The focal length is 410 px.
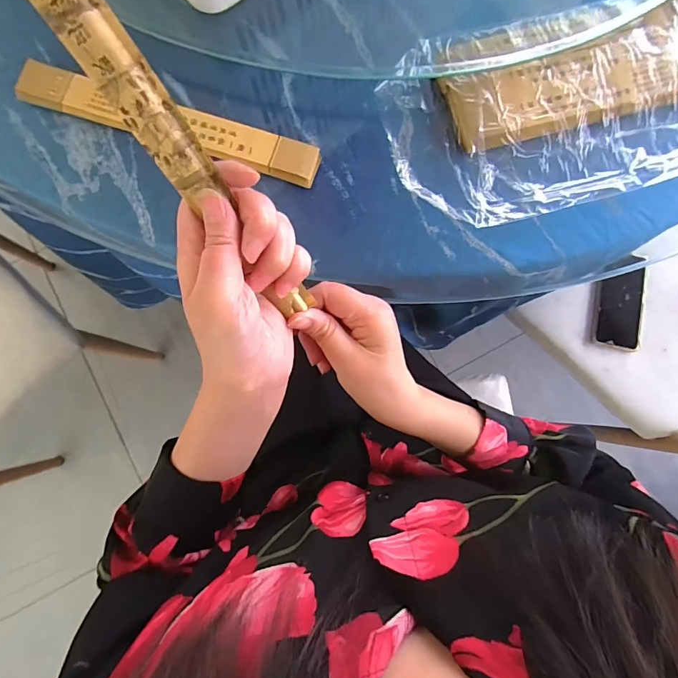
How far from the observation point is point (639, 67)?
0.354 metres

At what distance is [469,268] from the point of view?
370 mm

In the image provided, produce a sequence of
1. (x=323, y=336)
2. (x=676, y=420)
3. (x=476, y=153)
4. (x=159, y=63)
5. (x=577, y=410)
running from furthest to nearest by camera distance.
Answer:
1. (x=577, y=410)
2. (x=676, y=420)
3. (x=159, y=63)
4. (x=476, y=153)
5. (x=323, y=336)

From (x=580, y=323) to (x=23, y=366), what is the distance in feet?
2.839

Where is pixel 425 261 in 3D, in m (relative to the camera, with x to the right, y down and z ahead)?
(0.078, -0.070, 0.365)

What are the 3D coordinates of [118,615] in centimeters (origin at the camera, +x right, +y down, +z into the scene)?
(-14.5, 18.3, 28.7)

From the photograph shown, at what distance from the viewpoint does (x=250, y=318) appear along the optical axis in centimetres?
24.4

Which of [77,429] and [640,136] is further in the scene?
[77,429]

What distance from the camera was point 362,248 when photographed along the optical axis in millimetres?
370

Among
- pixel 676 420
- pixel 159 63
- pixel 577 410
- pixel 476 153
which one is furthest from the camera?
pixel 577 410

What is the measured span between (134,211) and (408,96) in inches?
10.47

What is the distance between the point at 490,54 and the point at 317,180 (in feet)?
0.616

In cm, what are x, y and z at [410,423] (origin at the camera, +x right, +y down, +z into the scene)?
(5.6, 6.5, 31.8)

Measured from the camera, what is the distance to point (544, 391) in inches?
40.60

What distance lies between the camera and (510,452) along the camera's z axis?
1.134 feet

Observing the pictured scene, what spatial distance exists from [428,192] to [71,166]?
0.315 meters

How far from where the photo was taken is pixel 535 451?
348mm

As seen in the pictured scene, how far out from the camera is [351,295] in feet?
0.964

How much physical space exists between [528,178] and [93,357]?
41.15 inches

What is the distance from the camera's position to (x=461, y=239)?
1.199 ft

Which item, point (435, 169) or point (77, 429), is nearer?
point (435, 169)

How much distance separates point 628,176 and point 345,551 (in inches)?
15.39
